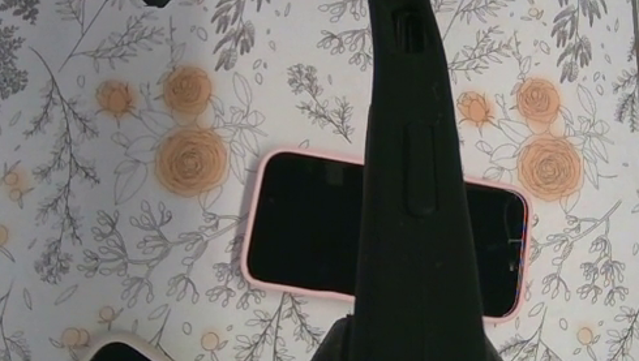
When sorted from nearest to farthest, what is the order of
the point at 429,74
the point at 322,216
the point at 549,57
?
the point at 429,74
the point at 322,216
the point at 549,57

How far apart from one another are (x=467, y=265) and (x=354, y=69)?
0.267 m

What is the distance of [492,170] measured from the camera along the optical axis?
0.316m

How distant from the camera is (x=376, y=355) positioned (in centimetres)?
6.3

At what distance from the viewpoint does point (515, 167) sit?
0.316 metres

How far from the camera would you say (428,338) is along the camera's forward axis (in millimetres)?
63

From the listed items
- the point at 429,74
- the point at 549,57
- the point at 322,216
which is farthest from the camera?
the point at 549,57

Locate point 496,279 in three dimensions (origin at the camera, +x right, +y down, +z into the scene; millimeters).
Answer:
(95, 53, 296)

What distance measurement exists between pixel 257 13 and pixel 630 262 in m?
0.261

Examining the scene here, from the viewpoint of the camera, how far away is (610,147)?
316mm

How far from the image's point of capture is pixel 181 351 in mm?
309

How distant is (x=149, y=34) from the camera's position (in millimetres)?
333

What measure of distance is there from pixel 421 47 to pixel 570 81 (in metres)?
0.267

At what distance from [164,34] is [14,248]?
0.138 meters

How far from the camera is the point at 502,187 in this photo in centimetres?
30.3

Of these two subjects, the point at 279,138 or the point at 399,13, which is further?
the point at 279,138

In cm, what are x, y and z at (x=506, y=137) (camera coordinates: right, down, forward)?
(11.0, -2.5, 31.9)

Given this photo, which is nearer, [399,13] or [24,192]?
[399,13]

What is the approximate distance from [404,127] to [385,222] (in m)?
0.016

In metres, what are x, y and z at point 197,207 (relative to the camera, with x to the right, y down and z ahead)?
(-0.064, 0.014, 0.319)

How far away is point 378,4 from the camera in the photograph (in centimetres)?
10.8

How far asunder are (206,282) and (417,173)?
0.827 ft

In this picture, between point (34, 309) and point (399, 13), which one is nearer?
point (399, 13)
